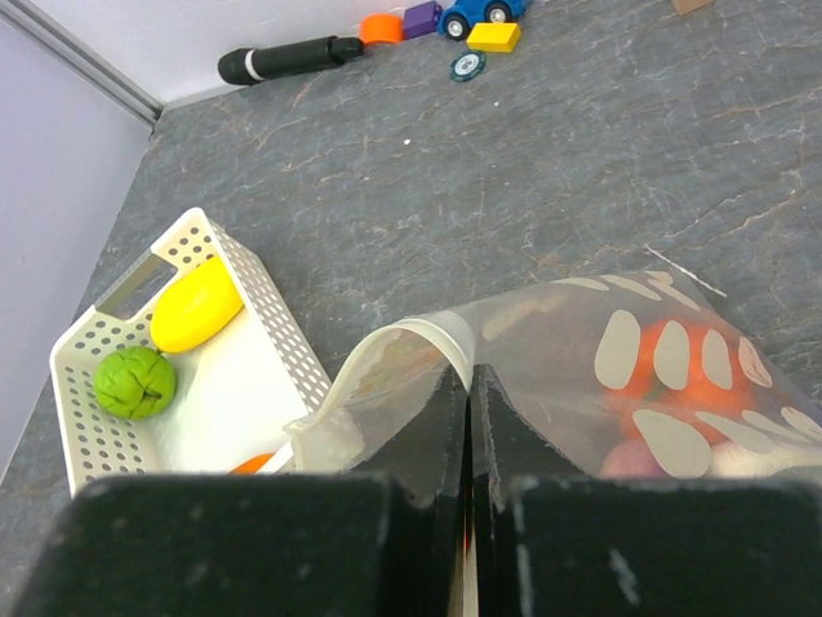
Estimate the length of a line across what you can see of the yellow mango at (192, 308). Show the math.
Actual size ≈ 6.3 cm
Edge pixels: (174, 282), (212, 336)
Apparent size = √((212 - 174)² + (336 - 282)²) = 66 px
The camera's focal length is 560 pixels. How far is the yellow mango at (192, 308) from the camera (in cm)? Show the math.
Depth = focal length · actual size / apparent size = 560 · 6.3 / 66 = 53.5 cm
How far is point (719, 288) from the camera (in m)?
0.37
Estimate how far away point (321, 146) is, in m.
0.62
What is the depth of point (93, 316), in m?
0.53
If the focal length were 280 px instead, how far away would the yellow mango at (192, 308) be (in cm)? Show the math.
Depth = focal length · actual size / apparent size = 280 · 6.3 / 66 = 26.7 cm
